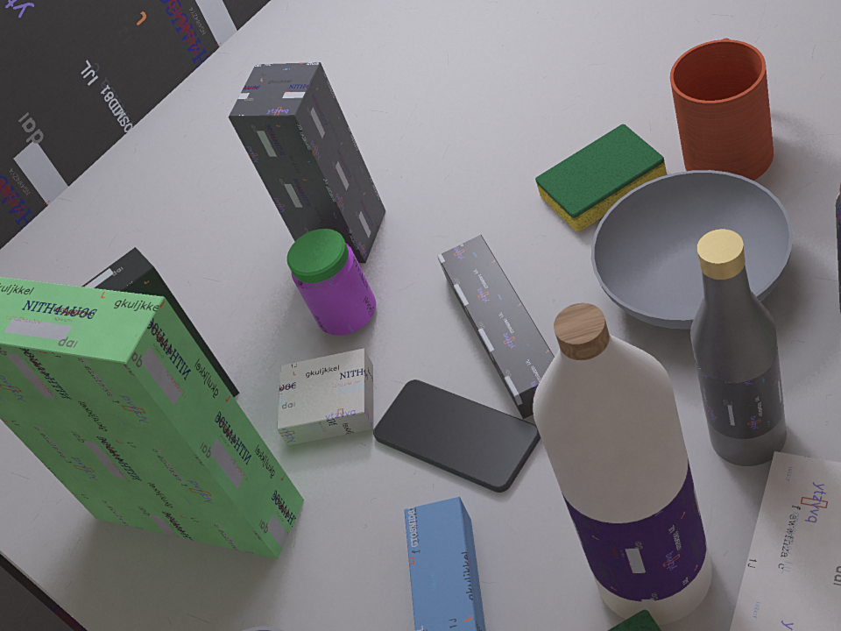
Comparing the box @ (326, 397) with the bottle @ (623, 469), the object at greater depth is the box.
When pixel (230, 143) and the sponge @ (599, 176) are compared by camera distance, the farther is pixel (230, 143).
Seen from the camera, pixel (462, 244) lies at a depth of 116.3 cm.
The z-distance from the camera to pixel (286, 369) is 113.8 cm.
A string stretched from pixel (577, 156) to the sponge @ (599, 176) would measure 3.8 cm.
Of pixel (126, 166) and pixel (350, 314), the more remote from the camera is pixel (126, 166).
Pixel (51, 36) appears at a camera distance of 136.1 cm.
